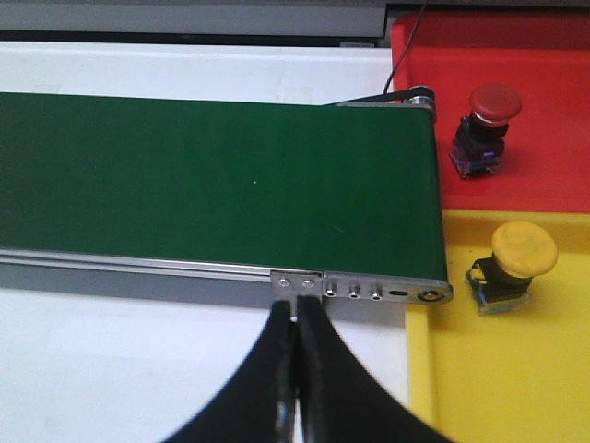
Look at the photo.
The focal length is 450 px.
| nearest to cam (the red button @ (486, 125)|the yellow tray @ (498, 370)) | the yellow tray |
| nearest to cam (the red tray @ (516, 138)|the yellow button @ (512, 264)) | the yellow button |
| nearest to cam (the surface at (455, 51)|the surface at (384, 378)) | the surface at (384, 378) |
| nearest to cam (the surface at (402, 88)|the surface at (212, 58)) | the surface at (402, 88) |
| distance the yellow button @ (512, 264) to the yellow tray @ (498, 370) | 3.4 in |
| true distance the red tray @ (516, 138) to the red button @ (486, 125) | 3.6 in |
